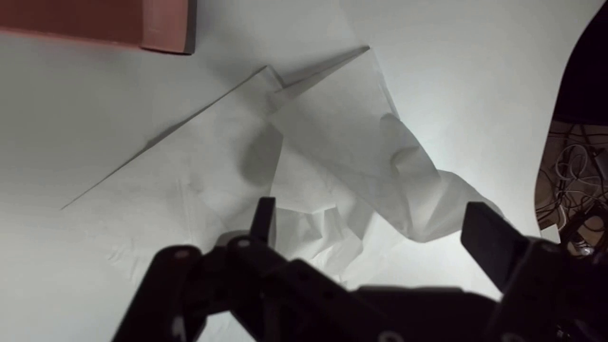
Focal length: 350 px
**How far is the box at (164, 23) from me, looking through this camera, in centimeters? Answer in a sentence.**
The distance between the lens and the box at (164, 23) is 16.8 cm.

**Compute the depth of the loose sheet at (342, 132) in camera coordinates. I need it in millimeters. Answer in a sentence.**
In camera coordinates, the loose sheet at (342, 132) has a depth of 285 mm.

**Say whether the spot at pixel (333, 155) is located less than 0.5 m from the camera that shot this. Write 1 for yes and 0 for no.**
1

